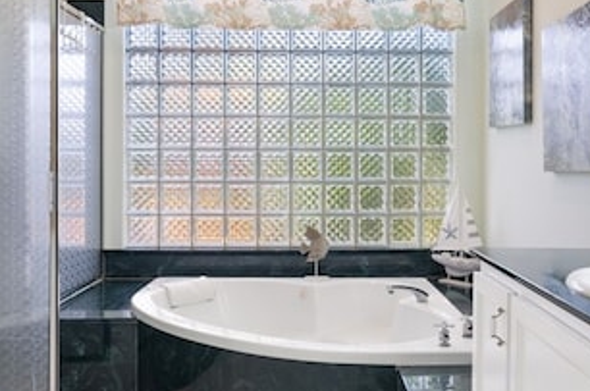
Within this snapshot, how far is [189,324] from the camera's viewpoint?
245 centimetres

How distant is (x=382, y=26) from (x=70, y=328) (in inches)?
82.4

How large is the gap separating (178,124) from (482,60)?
1.71 metres

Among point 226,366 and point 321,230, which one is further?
point 321,230

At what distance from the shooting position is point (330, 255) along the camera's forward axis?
3.35 m

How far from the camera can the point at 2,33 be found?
2.56m

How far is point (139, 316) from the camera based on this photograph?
2.69 m

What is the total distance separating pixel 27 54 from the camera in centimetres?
256

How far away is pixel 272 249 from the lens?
3.38m

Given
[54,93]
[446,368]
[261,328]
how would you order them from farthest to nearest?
[261,328] > [54,93] > [446,368]

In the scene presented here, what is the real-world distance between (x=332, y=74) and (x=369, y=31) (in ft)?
1.01

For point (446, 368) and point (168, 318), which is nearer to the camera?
point (446, 368)

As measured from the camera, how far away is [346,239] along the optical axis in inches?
135

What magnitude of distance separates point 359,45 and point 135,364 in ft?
6.48

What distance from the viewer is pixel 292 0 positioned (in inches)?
126

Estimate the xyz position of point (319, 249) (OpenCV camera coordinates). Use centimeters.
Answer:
(13, 27, 318)

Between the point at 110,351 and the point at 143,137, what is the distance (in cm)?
118

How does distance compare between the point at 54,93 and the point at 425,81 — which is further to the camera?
the point at 425,81

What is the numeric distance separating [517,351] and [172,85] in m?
2.54

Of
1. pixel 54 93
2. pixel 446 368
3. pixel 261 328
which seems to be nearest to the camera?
pixel 446 368

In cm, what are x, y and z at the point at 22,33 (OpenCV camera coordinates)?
(-110, -66, 256)

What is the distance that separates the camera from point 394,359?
2.04m

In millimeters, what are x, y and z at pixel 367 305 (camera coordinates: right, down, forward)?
(366, 543, 3083)
